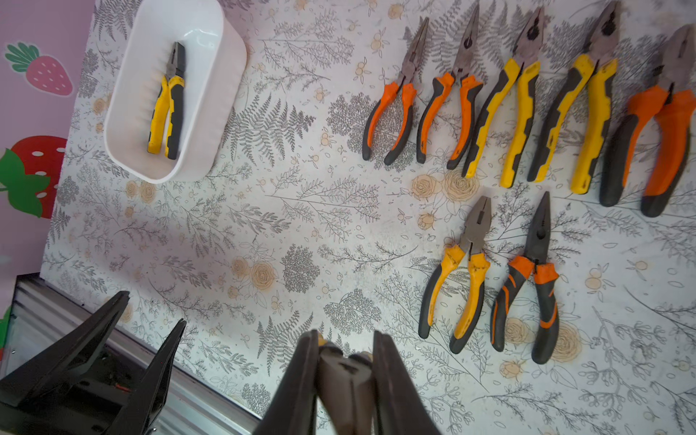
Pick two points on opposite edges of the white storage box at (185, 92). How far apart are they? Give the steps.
Actual size ≈ 16.9 cm
Edge pixels: (119, 70), (231, 107)
Apparent size = √((231 - 119)² + (107 - 70)²) = 118 px
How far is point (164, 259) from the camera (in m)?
0.412
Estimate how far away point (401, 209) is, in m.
0.303
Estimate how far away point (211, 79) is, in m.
0.319
